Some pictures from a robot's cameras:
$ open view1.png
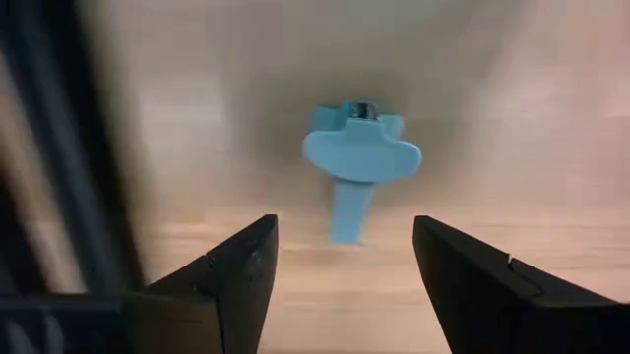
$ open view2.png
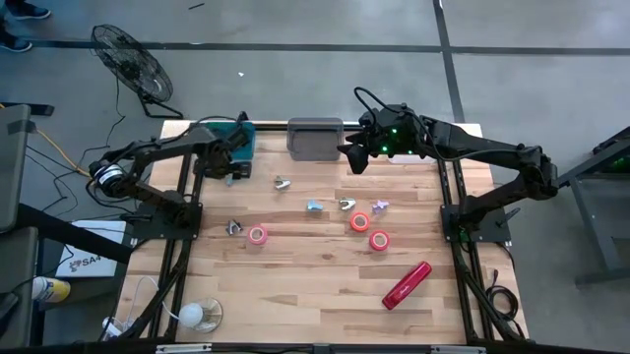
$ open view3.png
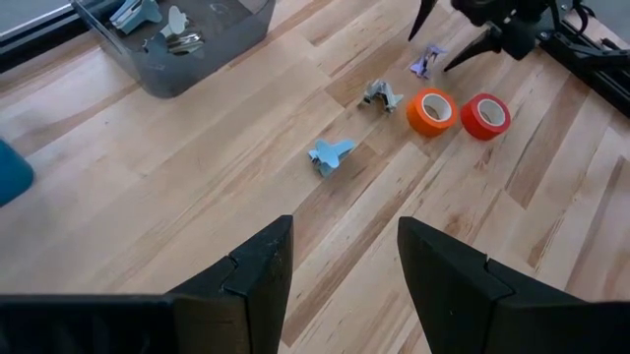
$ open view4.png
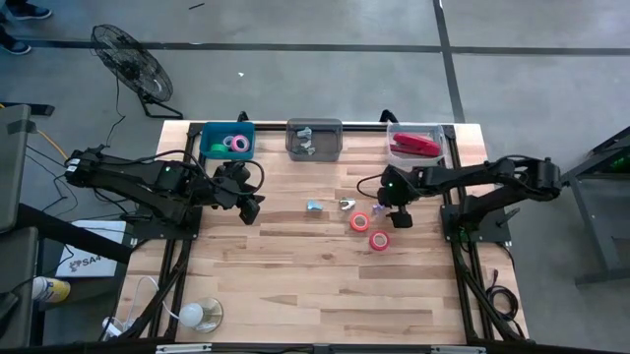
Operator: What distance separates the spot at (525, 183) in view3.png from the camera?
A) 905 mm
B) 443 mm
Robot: B)
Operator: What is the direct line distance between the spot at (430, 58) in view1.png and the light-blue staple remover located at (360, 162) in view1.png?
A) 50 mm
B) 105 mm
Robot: A)
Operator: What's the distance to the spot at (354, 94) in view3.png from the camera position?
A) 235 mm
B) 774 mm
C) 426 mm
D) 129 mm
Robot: C)
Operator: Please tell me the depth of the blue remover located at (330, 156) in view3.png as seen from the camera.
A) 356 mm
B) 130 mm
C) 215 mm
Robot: A)
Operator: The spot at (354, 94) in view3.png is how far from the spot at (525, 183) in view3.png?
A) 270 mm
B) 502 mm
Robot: A)
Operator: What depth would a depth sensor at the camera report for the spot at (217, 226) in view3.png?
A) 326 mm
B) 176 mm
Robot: A)
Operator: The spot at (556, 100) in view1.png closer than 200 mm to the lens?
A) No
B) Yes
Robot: B)
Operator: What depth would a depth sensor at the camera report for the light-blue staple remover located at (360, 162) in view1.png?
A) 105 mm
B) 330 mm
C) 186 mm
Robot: A)
